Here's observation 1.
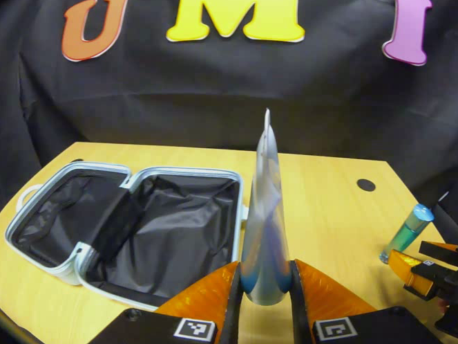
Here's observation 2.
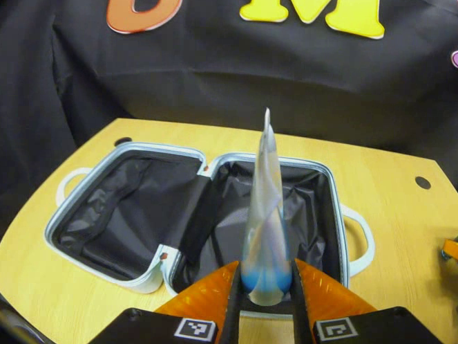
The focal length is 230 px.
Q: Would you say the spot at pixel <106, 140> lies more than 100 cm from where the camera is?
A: no
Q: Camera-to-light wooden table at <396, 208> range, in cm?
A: 36.9 cm
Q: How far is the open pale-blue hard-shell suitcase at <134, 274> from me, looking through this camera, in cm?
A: 26.6 cm
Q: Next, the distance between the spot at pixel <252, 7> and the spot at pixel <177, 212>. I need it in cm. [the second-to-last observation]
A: 54.9 cm
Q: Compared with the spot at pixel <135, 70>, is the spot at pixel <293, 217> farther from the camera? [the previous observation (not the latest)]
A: no
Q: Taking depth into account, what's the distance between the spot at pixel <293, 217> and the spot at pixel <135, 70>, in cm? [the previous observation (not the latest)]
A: 60.8 cm
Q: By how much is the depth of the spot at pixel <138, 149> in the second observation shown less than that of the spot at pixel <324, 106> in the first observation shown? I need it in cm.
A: 7.0 cm
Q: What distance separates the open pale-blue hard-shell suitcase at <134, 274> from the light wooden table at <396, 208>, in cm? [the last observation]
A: 52.2 cm
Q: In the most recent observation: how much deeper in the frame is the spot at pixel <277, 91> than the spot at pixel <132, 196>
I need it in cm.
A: 13.0 cm
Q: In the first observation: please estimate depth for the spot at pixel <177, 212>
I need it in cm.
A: 40.0 cm
